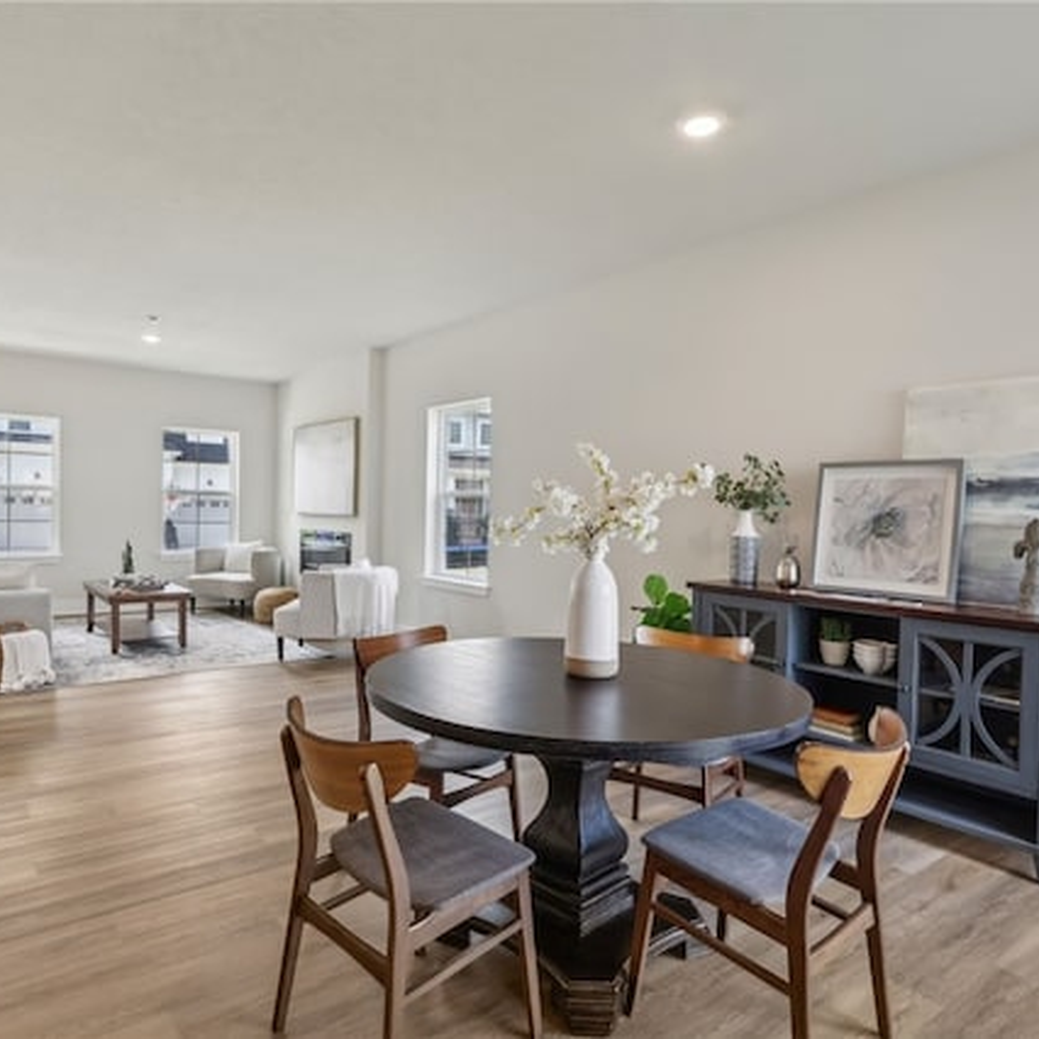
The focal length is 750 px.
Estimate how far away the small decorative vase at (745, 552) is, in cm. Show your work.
Opposite edges: (748, 510), (742, 586)
Real size ≈ 36.1 cm
Size in pixels = √((748 - 742)² + (586 - 510)²) = 76 px
Depth = focal length × real size / size in pixels = 750 × 36.1 / 76 = 356.2 cm
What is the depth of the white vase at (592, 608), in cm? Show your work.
Opposite edges: (595, 552), (595, 679)
Real size ≈ 35.9 cm
Size in pixels = 679 - 552 = 127 px
Depth = focal length × real size / size in pixels = 750 × 35.9 / 127 = 212.0 cm
